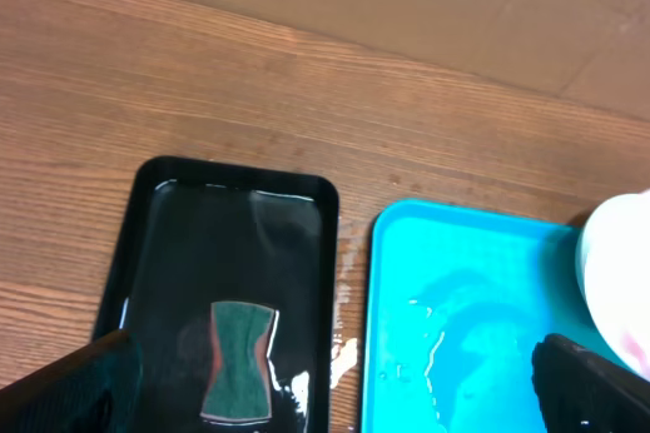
Give a pixel on the wet black tray, and its distance along the optical axis in inches.
Answer:
<142, 220>, 15.0 inches
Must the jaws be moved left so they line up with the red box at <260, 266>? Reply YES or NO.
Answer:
No red box in view, so I can't say.
Is the turquoise tray at <462, 357> leftward or rightward of the gripper? Tell me briefly.
Answer:
That's right.
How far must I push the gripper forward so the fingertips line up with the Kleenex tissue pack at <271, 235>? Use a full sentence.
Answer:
I can't answer that: there isn't a Kleenex tissue pack in the photo.
how far should the hand go to the side and up or down to be in front of the green sponge at <237, 379>
Tell me briefly.
Answer:
3.2 inches to the left and 7.7 inches down.
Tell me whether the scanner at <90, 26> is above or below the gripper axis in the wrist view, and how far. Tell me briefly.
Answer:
No scanner in view, so I can't say.
